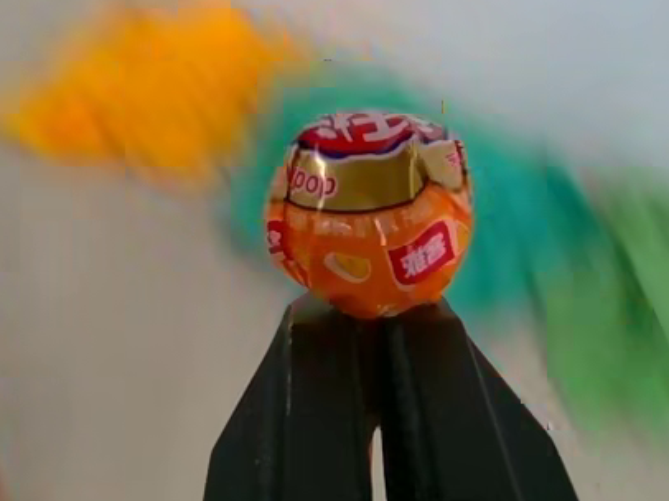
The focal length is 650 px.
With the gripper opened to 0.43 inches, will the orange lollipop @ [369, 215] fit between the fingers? No
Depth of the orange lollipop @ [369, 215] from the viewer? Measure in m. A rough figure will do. 0.07 meters
